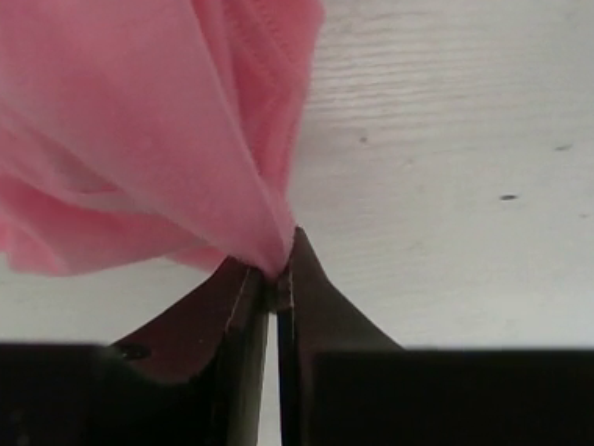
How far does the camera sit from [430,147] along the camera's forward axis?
0.176 metres

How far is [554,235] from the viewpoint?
0.198 m

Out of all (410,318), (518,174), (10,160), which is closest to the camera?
(10,160)

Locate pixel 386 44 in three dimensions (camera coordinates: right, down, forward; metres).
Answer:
(0.024, -0.047, 0.159)

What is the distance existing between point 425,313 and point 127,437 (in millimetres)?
182

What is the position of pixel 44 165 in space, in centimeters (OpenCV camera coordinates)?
(-6.5, -1.5, 15.7)

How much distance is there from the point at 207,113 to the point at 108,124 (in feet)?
0.080

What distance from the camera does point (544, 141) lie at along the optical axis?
179 millimetres

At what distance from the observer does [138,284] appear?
19.0cm

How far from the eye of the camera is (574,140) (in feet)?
0.591

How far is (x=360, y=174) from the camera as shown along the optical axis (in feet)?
0.587

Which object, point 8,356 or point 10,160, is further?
point 10,160

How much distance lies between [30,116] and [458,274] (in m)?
0.137

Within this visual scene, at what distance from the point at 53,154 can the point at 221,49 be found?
50mm

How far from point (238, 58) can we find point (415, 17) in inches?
1.86

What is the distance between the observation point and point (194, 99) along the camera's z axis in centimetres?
15.1

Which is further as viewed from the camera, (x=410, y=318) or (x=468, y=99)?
(x=410, y=318)

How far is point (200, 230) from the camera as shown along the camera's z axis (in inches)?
6.34

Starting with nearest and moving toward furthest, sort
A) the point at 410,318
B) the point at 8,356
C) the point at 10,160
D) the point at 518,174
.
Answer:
the point at 8,356
the point at 10,160
the point at 518,174
the point at 410,318

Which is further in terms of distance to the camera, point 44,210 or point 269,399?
point 44,210

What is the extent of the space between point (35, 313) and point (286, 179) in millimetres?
90

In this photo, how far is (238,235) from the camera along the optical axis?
15.7cm

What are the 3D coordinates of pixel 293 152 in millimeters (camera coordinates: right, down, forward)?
(-1, -20, 172)
